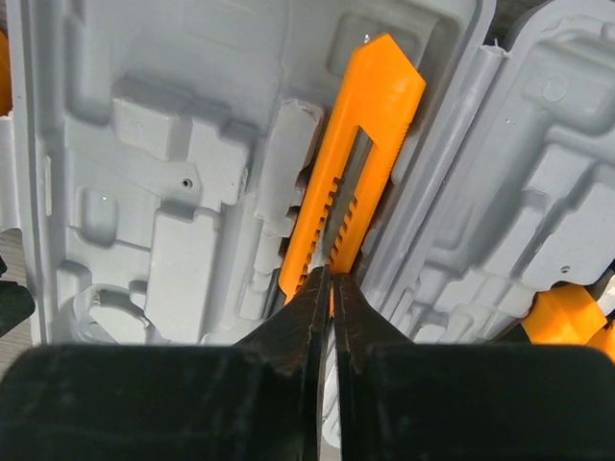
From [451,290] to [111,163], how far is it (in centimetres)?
13.4

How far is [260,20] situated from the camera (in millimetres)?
127

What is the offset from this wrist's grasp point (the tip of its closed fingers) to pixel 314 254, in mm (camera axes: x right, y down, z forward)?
(-5, -9, 3)

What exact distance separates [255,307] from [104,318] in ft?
0.22

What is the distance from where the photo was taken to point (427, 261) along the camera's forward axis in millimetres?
157

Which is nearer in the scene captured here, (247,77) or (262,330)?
(262,330)

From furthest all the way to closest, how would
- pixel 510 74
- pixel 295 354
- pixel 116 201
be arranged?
pixel 116 201, pixel 510 74, pixel 295 354

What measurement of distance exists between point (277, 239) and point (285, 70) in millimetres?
59

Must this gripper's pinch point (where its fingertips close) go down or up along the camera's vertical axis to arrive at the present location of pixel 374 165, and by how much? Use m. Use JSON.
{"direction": "up", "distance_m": 0.037}

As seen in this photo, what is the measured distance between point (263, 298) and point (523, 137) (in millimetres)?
116

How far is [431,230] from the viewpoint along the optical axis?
13.7 cm

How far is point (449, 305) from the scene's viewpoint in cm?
16.4

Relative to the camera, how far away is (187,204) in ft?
0.51

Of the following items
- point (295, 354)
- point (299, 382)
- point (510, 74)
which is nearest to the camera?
point (299, 382)

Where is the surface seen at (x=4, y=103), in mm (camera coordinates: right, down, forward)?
(-96, -41, 139)

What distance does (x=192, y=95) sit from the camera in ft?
0.46

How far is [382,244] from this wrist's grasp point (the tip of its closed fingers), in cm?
2.4

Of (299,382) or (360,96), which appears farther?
(360,96)

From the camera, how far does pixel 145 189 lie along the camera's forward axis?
155 millimetres

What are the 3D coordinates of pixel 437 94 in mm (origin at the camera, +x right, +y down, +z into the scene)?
(38, -39, 118)

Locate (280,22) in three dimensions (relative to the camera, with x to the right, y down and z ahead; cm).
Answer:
(-0.8, -6.3, 12.6)

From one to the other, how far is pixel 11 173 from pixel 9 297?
0.04 metres

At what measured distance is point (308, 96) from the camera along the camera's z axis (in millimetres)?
135

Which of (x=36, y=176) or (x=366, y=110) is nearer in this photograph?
(x=366, y=110)

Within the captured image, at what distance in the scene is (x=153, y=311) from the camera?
175 mm

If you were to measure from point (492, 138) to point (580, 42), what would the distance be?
0.118 feet

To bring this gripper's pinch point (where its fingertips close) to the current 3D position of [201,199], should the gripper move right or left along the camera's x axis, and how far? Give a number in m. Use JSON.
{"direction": "left", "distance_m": 0.045}
